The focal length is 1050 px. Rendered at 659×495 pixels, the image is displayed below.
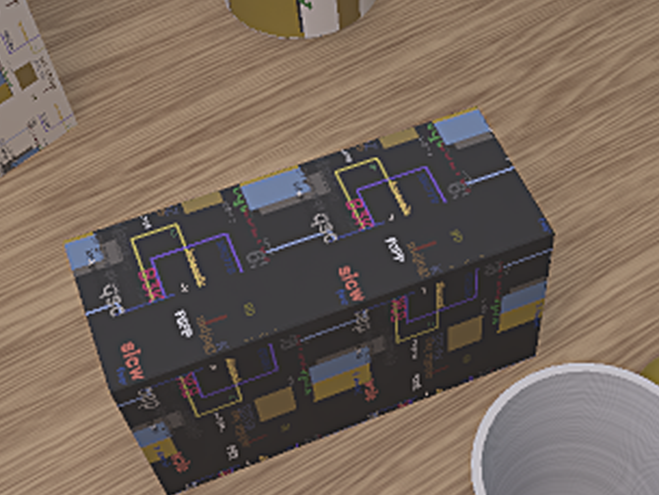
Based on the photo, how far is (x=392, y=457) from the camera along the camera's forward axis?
0.425m

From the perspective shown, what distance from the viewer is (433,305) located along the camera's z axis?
384 mm

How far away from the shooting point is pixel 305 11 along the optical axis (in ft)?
1.809

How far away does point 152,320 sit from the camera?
367 millimetres

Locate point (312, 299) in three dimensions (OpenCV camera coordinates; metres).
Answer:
(-0.006, 0.018, 0.367)

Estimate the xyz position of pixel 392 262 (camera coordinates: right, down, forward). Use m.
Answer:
(0.022, 0.005, 0.373)

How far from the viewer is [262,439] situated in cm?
41.5

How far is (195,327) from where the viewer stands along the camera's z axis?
36.4cm

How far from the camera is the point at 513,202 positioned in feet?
1.262

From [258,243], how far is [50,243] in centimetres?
16.1

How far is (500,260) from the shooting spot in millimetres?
376
